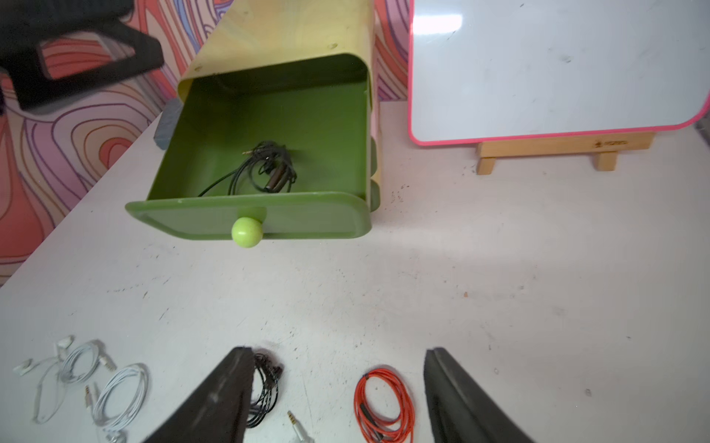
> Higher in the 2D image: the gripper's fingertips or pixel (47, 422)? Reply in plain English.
The gripper's fingertips are higher in the 2D image.
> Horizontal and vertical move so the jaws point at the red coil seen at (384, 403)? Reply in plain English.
Jog 43 millimeters right and 193 millimeters down.
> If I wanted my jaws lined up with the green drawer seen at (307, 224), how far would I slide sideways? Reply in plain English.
30 millimeters left, approximately.
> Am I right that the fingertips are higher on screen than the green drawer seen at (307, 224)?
No.
